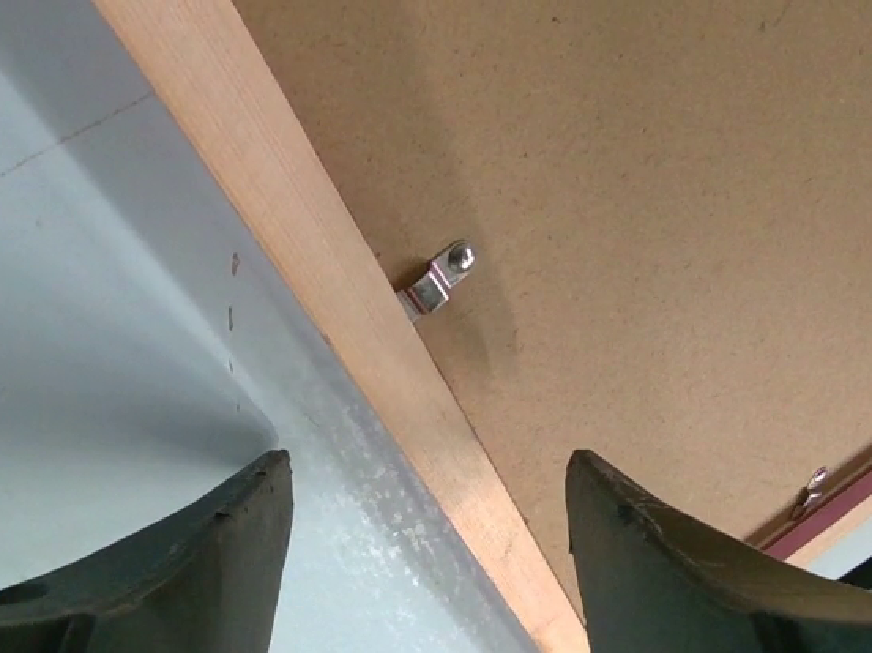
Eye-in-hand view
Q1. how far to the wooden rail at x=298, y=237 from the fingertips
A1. 6.0 centimeters

